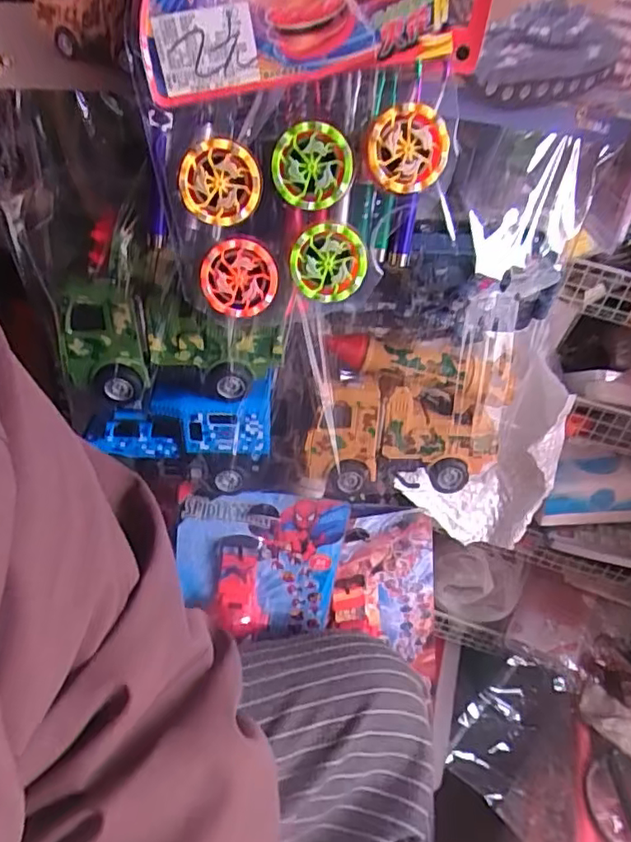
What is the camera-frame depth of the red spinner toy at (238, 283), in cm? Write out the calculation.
Opposite edges: (238, 237), (238, 319)
Real size across the view: about 4.5 cm
Size in the image = 319 - 237 = 82 px
Focal length: about 590 px
Distance = focal length * real size / size in the image = 590 * 4.5 / 82 = 32.4 cm
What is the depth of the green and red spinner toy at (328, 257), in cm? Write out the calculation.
Opposite edges: (328, 220), (328, 304)
Real size across the view: about 4.5 cm
Size in the image = 304 - 220 = 84 px
Distance = focal length * real size / size in the image = 590 * 4.5 / 84 = 31.6 cm
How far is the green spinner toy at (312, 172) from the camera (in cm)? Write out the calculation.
Opposite edges: (312, 121), (312, 212)
Real size across the view: about 4.7 cm
Size in the image = 212 - 121 = 91 px
Distance = focal length * real size / size in the image = 590 * 4.7 / 91 = 30.5 cm
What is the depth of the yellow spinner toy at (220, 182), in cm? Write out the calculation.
Opposite edges: (219, 137), (219, 228)
Real size across the view: about 4.7 cm
Size in the image = 228 - 137 = 91 px
Distance = focal length * real size / size in the image = 590 * 4.7 / 91 = 30.5 cm
